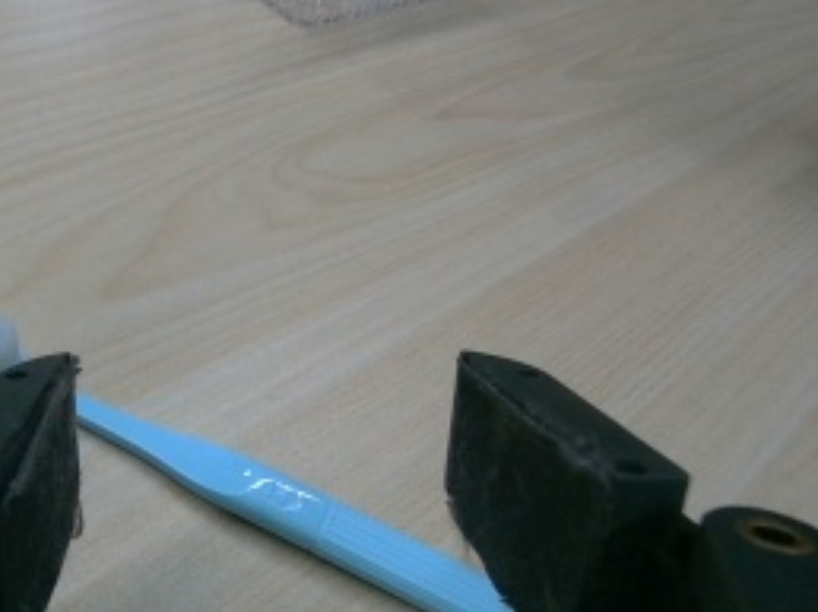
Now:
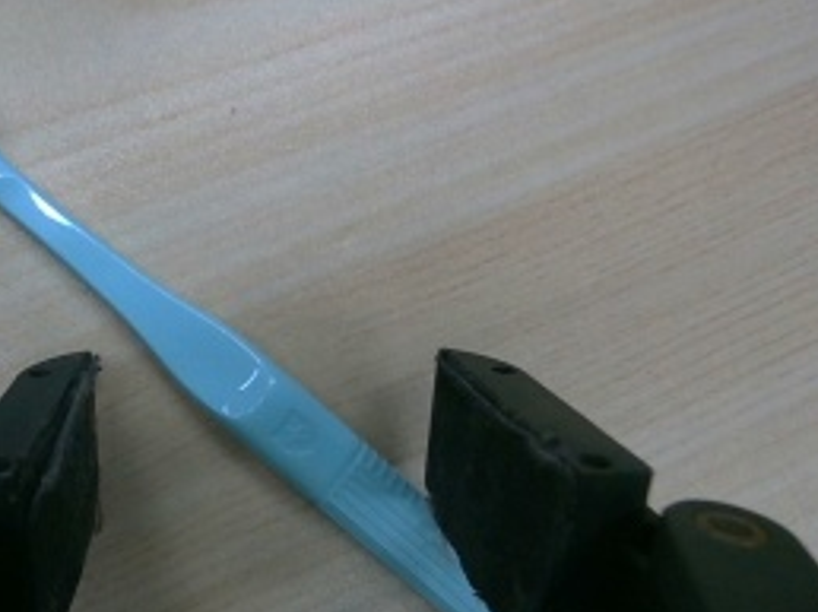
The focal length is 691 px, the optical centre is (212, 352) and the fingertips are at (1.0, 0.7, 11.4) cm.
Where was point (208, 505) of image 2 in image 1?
[231, 587]
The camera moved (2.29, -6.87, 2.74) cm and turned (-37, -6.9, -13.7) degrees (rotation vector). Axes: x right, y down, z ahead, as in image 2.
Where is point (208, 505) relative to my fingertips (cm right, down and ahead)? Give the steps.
Match in image 1: (231, 587)
Lens distortion: small
Without the rotation = (231, 587) rotated by (37, 6.9, 13.7) degrees = (315, 137)
Shift in y = 137 - 505 = -368 px
Pixels from centre = 137 - 352 = -215 px
Depth = (focal length · move down - pixels from centre · move ahead) / shift = (691 · (-6.87) - (-215) · 2.74) / (-368) = (-4747.17 - (-589.1)) / (-368) = -4158.07 / (-368) = 11.3 cm
Right of the camera = (x - centre x) · depth / focal length = (208 - 212) · 11.3 / 691 = -0.1 cm
Down from the camera = (y - centre y) · depth / focal length = (505 - 352) · 11.3 / 691 = 2.5 cm
From the fingertips = (right, down, depth) - fingertips = (-0.1, 2.5, 11.3) - (1.0, 0.7, 11.4) = (-1.1, 1.8, -0.1) cm
Would closing now pinch that exact spot? maybe
